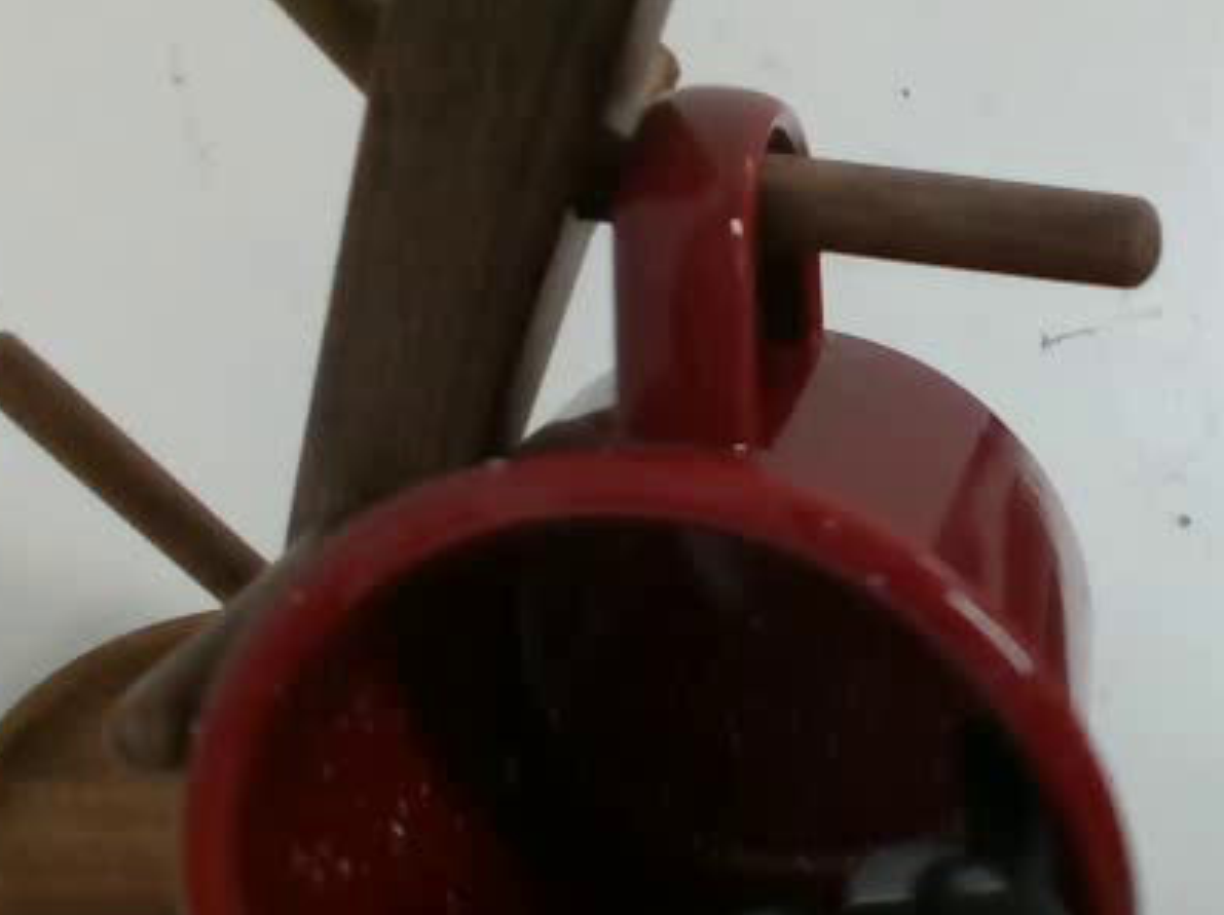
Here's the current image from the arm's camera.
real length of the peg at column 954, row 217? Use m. 0.041m.
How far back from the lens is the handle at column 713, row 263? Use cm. 18.3cm.
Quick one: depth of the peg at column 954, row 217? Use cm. 19.2cm.
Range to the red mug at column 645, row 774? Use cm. 25.3cm.
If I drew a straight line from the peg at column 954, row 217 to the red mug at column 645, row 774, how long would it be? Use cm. 9.7cm.
